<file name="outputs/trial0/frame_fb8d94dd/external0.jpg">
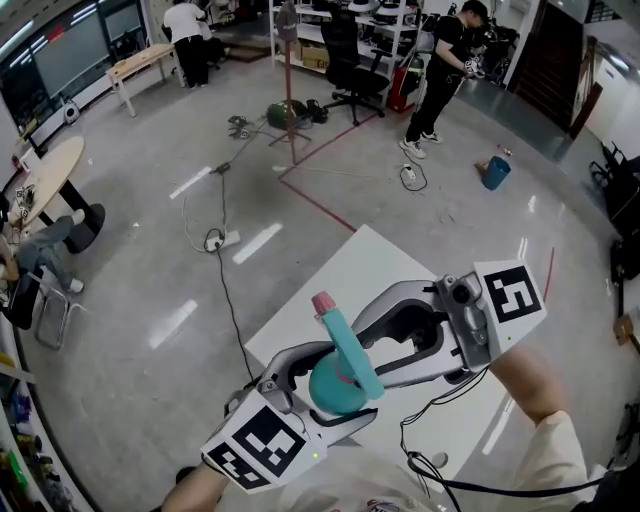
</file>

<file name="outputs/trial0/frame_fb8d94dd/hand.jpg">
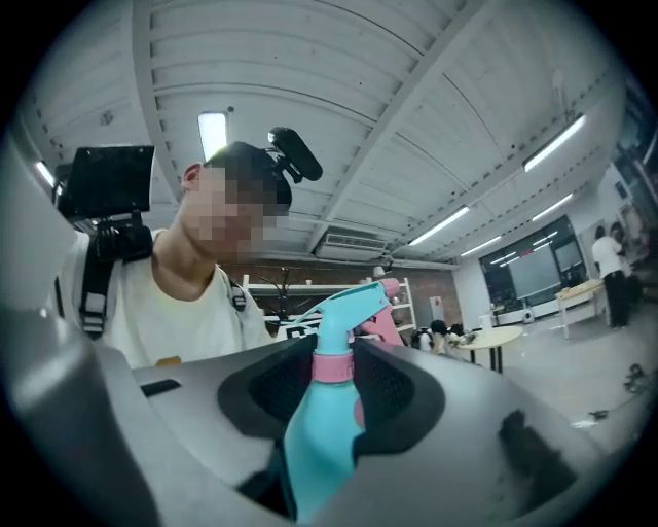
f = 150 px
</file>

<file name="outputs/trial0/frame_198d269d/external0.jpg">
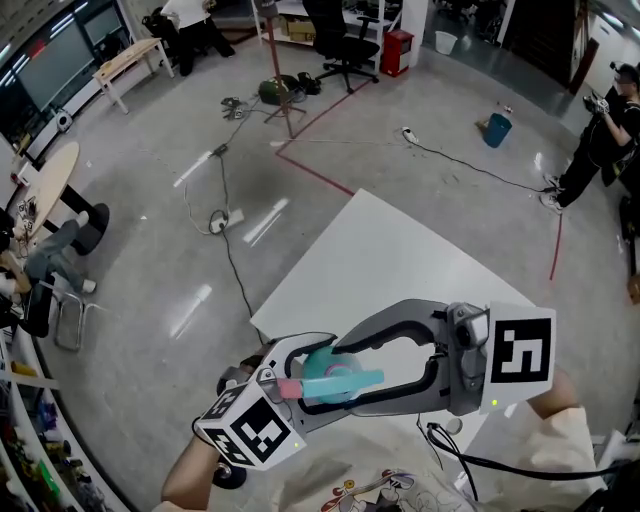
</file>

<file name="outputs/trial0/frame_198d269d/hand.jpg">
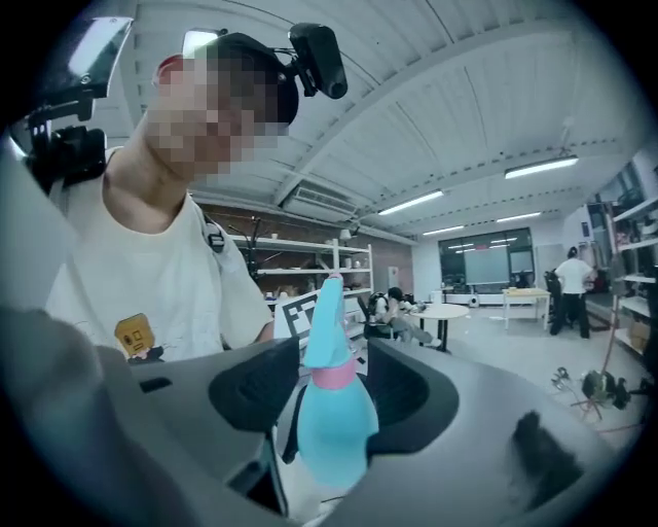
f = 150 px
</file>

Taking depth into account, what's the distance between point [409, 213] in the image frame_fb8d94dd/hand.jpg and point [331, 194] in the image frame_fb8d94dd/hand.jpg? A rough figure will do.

1.6 m.

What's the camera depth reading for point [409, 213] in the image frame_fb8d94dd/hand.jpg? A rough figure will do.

2.8 m.

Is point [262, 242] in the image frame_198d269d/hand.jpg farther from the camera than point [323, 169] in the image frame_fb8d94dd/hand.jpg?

Yes.

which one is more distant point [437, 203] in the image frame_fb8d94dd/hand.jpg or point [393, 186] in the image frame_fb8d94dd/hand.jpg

Point [437, 203] in the image frame_fb8d94dd/hand.jpg.

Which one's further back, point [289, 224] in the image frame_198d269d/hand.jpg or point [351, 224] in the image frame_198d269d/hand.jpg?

Point [351, 224] in the image frame_198d269d/hand.jpg.

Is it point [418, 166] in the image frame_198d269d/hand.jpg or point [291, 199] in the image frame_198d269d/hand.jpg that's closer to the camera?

Point [418, 166] in the image frame_198d269d/hand.jpg.

